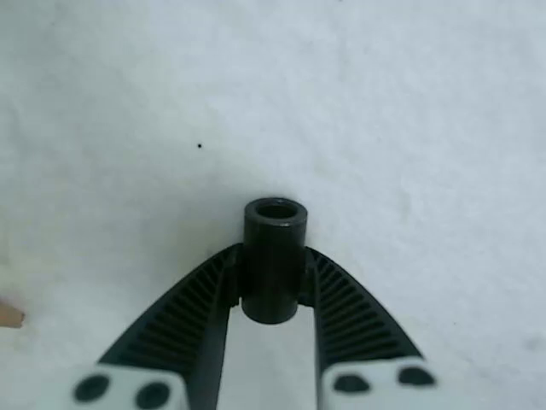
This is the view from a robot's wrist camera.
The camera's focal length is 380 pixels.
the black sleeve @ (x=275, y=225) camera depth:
12.0 cm
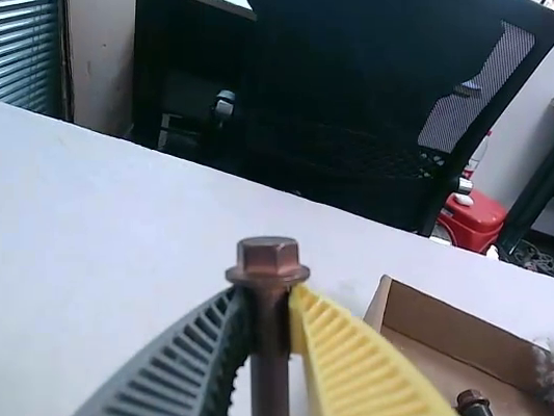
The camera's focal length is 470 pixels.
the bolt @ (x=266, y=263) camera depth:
11.6 cm
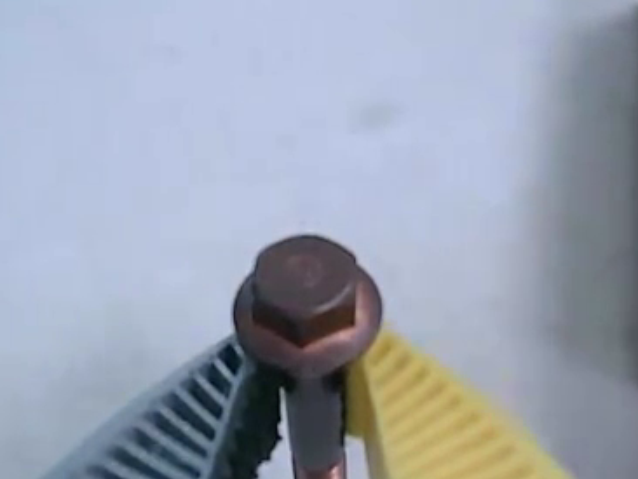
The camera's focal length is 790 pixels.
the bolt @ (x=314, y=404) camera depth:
12.3 cm
